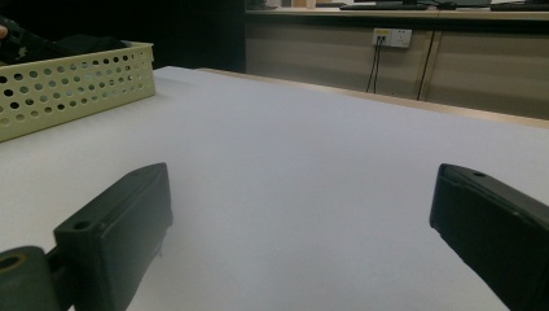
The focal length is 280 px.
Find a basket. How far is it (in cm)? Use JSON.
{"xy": [57, 90], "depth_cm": 36.8}
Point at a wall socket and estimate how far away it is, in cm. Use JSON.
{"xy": [395, 36], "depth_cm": 131.6}
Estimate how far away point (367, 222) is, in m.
0.207
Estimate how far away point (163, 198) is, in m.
0.082
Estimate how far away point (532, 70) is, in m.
1.147
